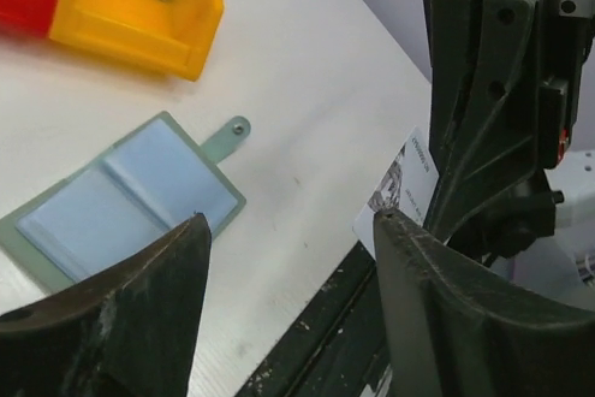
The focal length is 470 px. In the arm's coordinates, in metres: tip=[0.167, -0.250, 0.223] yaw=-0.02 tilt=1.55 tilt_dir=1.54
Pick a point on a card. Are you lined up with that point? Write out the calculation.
Card: pixel (409, 183)
Where the gripper would land, going straight down: (97, 365)
Error right in the picture ≈ 0.063 m
Error up in the picture ≈ 0.042 m
Picture right, in the arm's axes = (cos(yaw), sin(yaw)) = (cos(-0.02), sin(-0.02)) = (1.000, -0.020)
Picture up, in the arm's axes = (-sin(yaw), cos(yaw)) = (0.020, 1.000)
Move = error right · picture right + error up · picture up = 0.063 · (1.000, -0.020) + 0.042 · (0.020, 1.000) = (0.064, 0.041) m
Goal = tip + move = (0.167, -0.250) + (0.064, 0.041) = (0.231, -0.209) m
Distance to move = √(0.064² + 0.041²) = 0.076 m
Lined up (within 0.02 m)? 0.076 ≥ 0.02, so no
